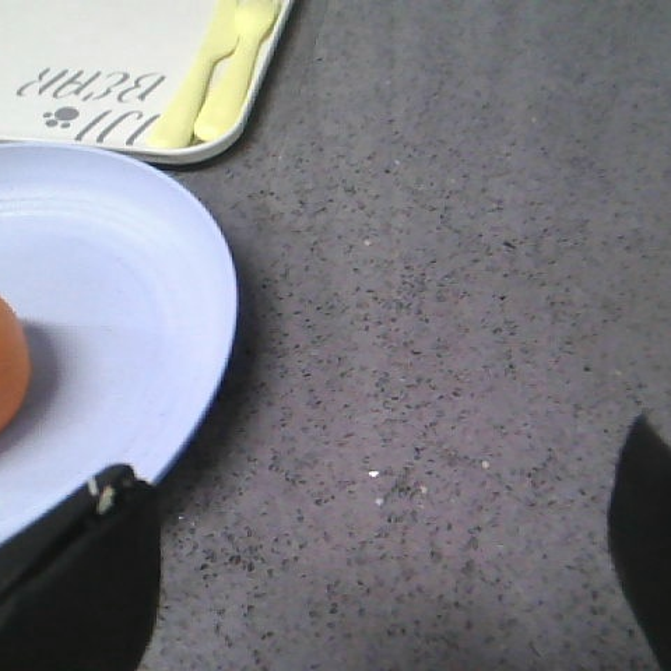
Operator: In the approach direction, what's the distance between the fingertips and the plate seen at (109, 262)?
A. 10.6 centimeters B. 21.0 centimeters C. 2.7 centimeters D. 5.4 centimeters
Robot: B
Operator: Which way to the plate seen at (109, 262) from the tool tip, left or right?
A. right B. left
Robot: B
